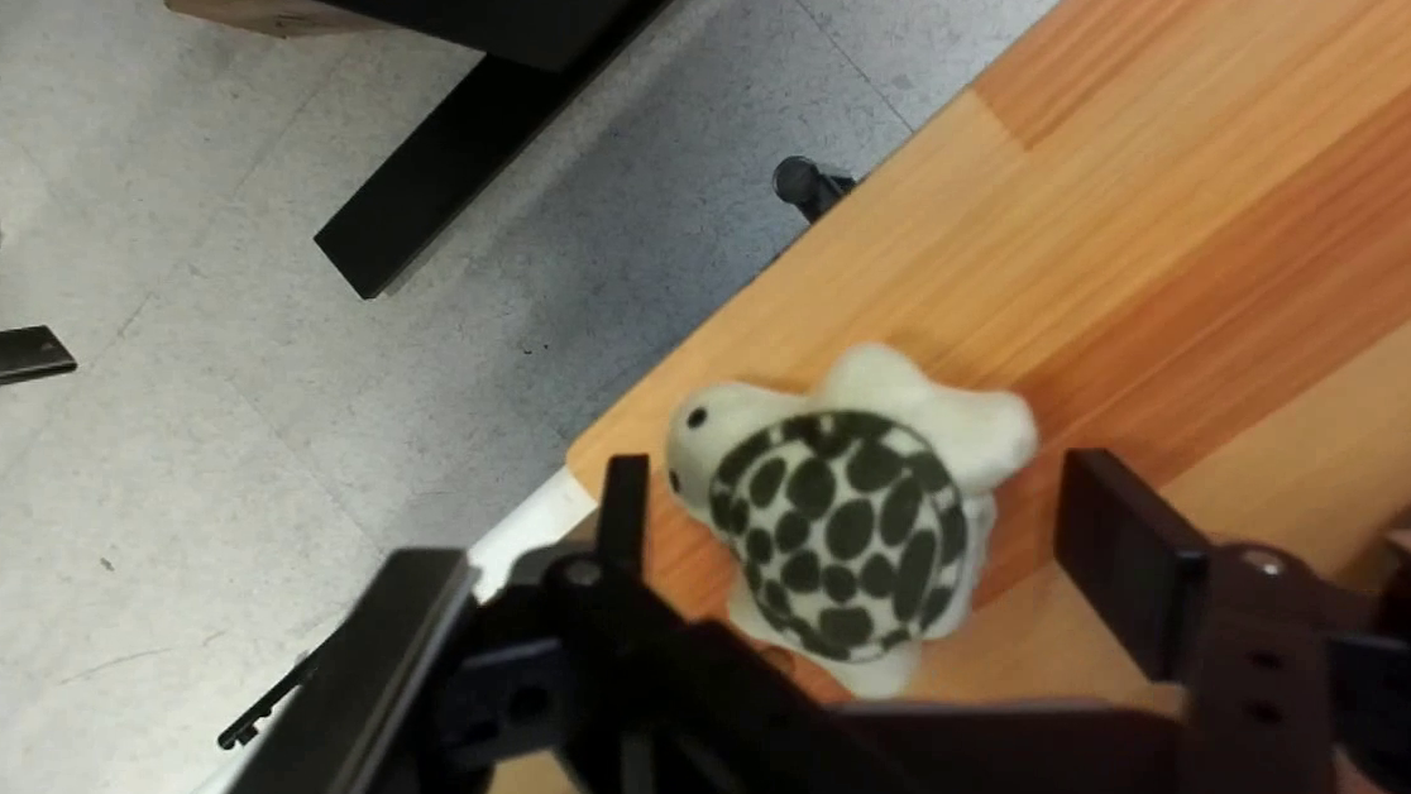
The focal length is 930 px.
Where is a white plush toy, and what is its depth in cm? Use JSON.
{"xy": [841, 481], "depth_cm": 14.6}
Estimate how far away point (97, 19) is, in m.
0.836
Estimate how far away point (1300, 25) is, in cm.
14.8
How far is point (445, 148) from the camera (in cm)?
74.6
